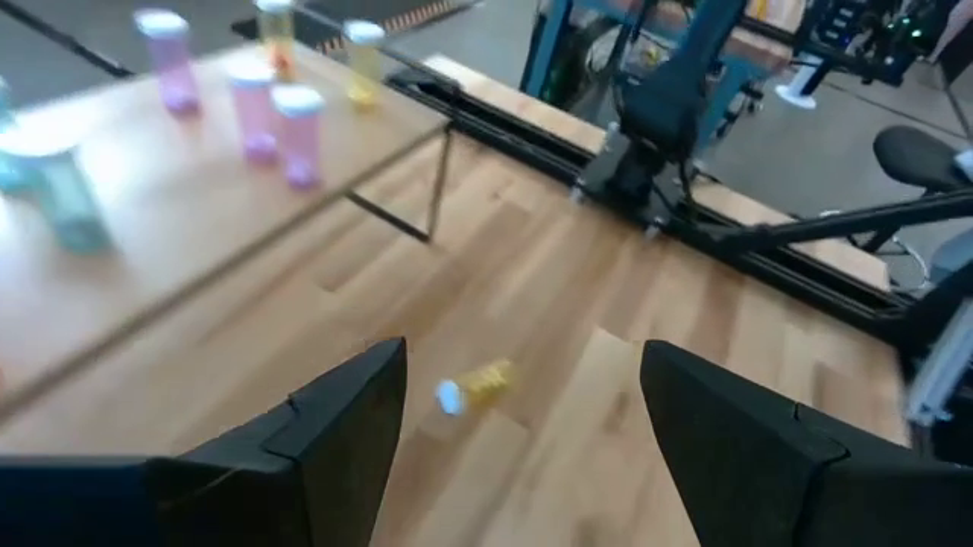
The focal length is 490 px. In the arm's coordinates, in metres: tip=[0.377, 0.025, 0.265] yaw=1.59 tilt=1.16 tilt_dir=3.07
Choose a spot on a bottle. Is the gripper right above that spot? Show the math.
Bottle: at (163, 28)
Spot straight below the gripper: below the image
Error right in the image: about -0.217 m
Error up in the image: about 0.276 m
Image right, in the arm's axes = (cos(yaw), sin(yaw)) = (cos(1.59), sin(1.59)) = (-0.019, 1.000)
Image up, in the arm's axes = (-sin(yaw), cos(yaw)) = (-1.000, -0.019)
Move = error right * image right + error up * image up = -0.217 * (-0.019, 1.000) + 0.276 * (-1.000, -0.019) = (-0.272, -0.222) m
Target = tip + move = (0.377, 0.025) + (-0.272, -0.222) = (0.105, -0.197) m
Length of the move = sqrt((-0.272)^2 + (-0.222)^2) = 0.351 m
Lined up (within 0.02 m)? 0.351 >= 0.02, so no
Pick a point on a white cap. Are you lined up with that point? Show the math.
White cap: at (298, 101)
Spot straight below the gripper: below the image
Error right in the image: about -0.114 m
Error up in the image: about 0.216 m
Image right, in the arm's axes = (cos(yaw), sin(yaw)) = (cos(1.59), sin(1.59)) = (-0.019, 1.000)
Image up, in the arm's axes = (-sin(yaw), cos(yaw)) = (-1.000, -0.019)
Move = error right * image right + error up * image up = -0.114 * (-0.019, 1.000) + 0.216 * (-1.000, -0.019) = (-0.214, -0.118) m
Target = tip + move = (0.377, 0.025) + (-0.214, -0.118) = (0.163, -0.093) m
Length of the move = sqrt((-0.214)^2 + (-0.118)^2) = 0.244 m
Lined up (within 0.02 m)? 0.244 >= 0.02, so no
